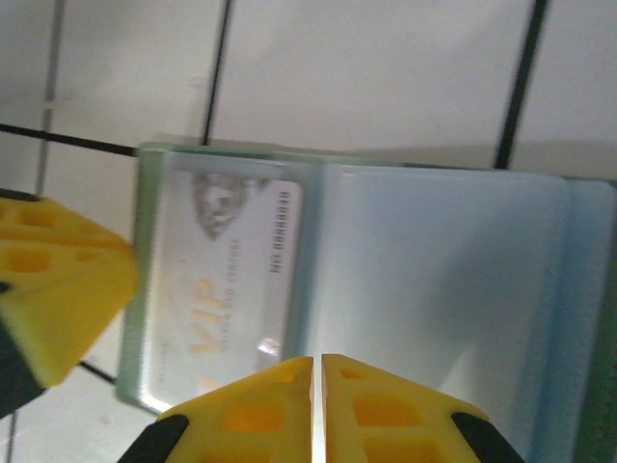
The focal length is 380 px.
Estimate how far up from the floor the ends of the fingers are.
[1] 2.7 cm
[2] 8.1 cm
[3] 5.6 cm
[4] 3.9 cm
[1] 2.7 cm
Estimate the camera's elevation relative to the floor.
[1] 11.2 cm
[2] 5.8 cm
[1] 11.2 cm
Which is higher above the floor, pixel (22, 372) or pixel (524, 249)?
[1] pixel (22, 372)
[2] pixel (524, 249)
[1] pixel (22, 372)
